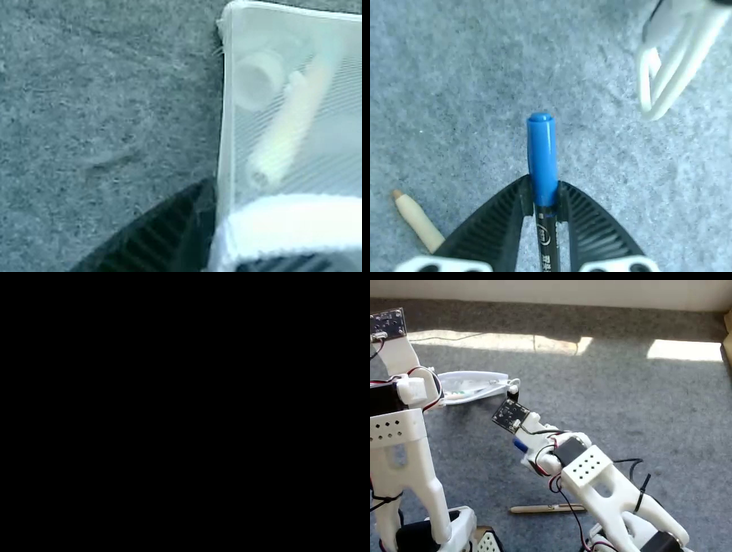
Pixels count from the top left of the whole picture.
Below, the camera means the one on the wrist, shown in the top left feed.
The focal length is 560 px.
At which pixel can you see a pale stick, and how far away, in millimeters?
[285,127], 252 millimeters

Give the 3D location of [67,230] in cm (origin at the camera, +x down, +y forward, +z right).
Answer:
(4.7, 29.0, -5.6)

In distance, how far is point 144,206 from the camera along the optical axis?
28.6 centimetres

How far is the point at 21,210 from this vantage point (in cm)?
29.3

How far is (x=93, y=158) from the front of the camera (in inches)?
11.45

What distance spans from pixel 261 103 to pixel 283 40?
0.118 feet

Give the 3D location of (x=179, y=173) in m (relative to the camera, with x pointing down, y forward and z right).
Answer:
(0.019, 0.285, -0.001)

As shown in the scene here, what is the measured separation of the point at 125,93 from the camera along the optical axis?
29.2 cm

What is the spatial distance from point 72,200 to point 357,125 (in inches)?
5.73

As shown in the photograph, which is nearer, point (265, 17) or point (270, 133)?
point (270, 133)

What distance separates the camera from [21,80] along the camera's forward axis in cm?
29.8

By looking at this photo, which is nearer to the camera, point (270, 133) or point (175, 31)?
point (270, 133)

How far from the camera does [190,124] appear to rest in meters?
0.286

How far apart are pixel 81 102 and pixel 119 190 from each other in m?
0.050

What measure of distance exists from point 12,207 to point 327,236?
22.3 cm

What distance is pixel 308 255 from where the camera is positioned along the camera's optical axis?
10.2 centimetres

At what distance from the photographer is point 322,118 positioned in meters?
0.254
